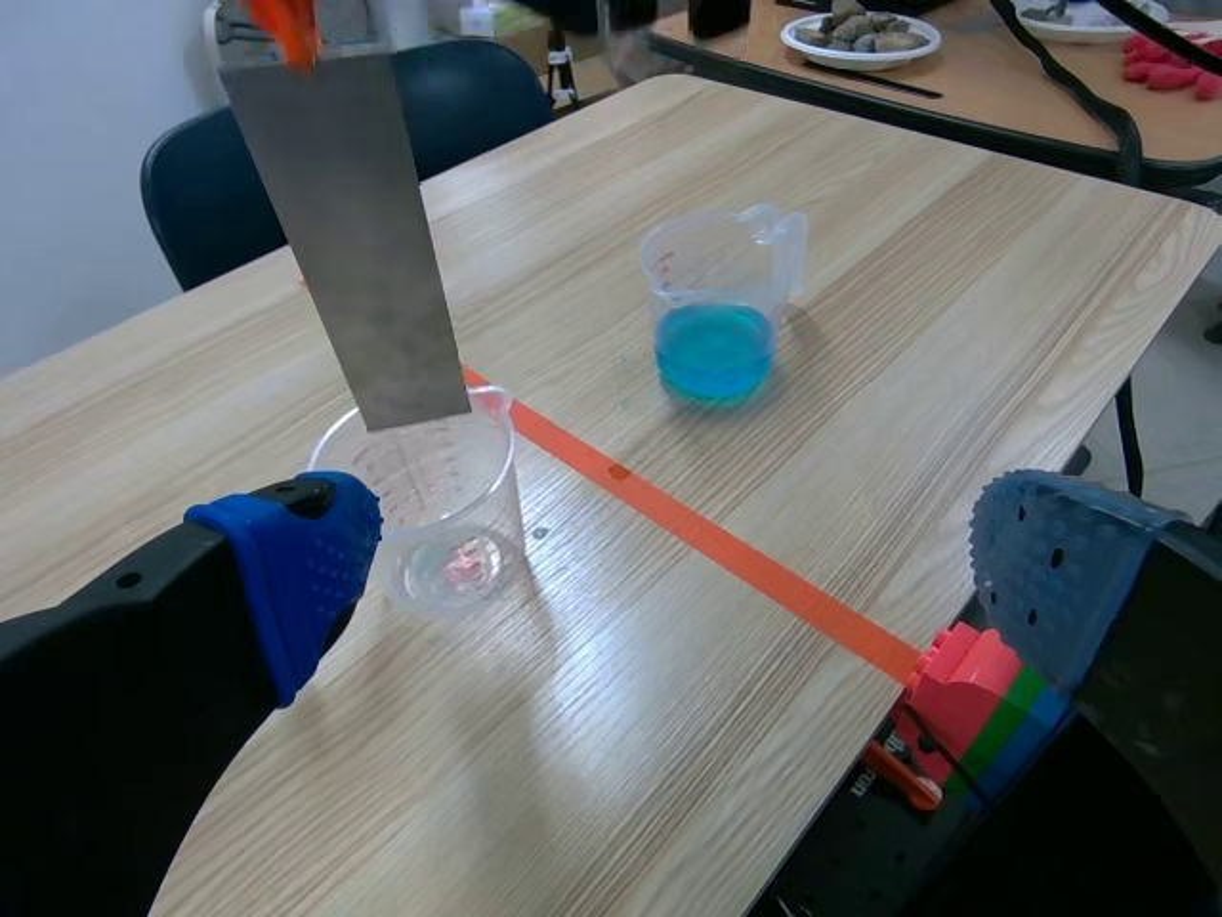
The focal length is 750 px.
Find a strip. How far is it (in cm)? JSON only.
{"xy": [825, 612], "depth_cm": 36.2}
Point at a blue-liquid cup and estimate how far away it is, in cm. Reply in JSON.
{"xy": [722, 268], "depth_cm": 48.4}
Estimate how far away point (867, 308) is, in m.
0.532
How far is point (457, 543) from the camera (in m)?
0.320
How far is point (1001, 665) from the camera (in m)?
0.290
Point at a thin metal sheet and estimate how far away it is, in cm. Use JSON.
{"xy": [325, 132], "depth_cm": 20.1}
